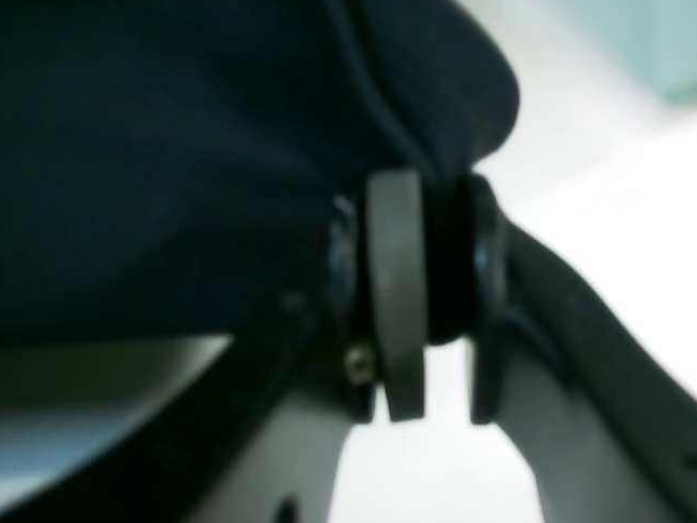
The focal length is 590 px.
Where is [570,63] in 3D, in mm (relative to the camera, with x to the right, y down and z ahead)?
(93, -84, 238)

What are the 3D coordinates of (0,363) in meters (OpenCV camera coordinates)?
(-0.102, 0.030, 0.193)

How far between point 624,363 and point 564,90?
0.650 feet

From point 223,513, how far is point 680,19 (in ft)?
0.82

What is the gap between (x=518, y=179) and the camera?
230 mm

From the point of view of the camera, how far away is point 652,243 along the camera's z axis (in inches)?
9.21

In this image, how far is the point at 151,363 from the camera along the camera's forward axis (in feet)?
0.64

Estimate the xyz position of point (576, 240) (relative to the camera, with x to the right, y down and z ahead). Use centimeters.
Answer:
(9.3, -0.9, 23.0)

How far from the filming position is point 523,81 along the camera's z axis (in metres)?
0.23

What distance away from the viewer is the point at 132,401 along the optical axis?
19.4 centimetres

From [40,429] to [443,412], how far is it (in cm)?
12.9

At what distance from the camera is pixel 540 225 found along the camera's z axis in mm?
229

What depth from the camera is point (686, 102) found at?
223 millimetres

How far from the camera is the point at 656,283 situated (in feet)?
0.76

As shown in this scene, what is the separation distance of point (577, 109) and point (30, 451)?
22.8 cm

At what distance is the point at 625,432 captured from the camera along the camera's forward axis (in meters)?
0.06
